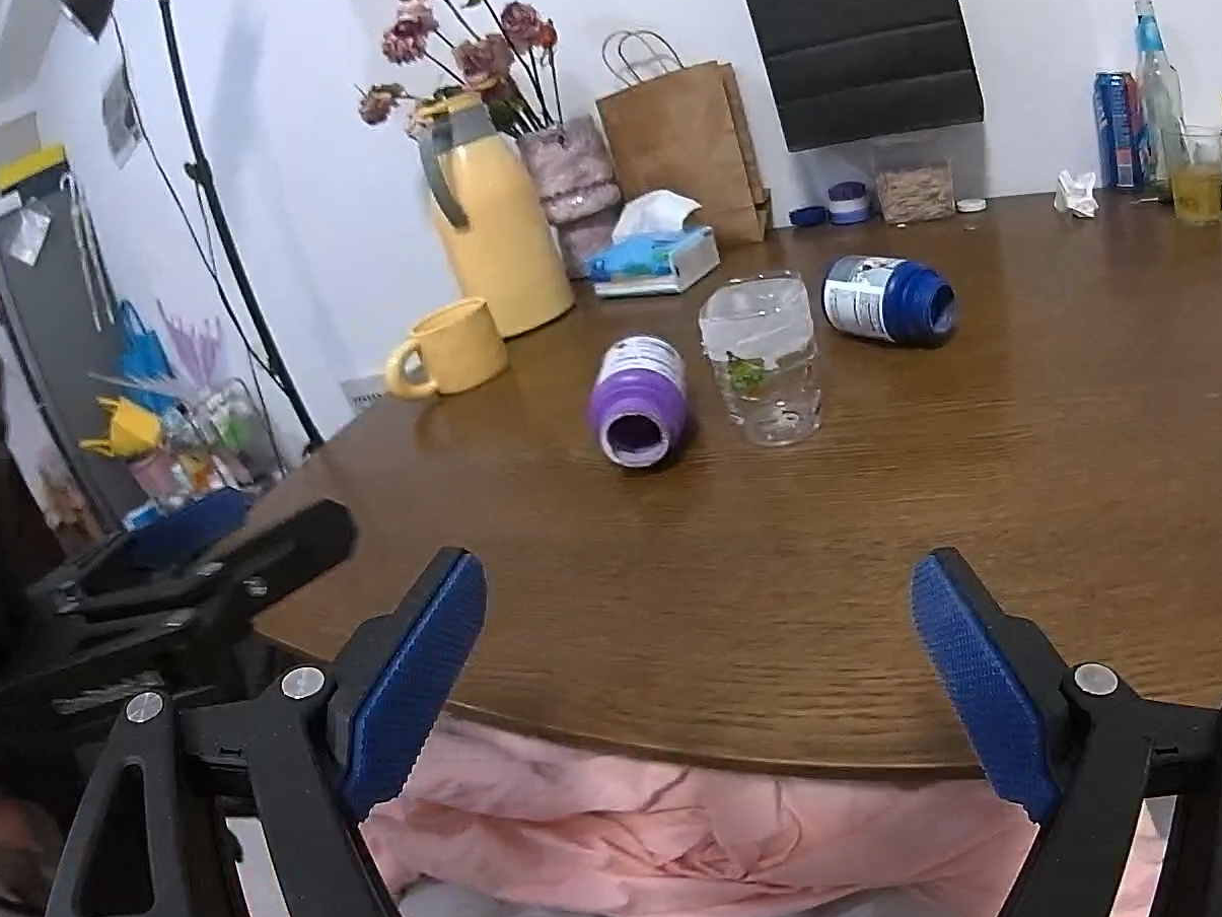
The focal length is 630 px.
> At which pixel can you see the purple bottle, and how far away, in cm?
(643,400), 38 cm
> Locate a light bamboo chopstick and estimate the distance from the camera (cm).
I can't spot any light bamboo chopstick.
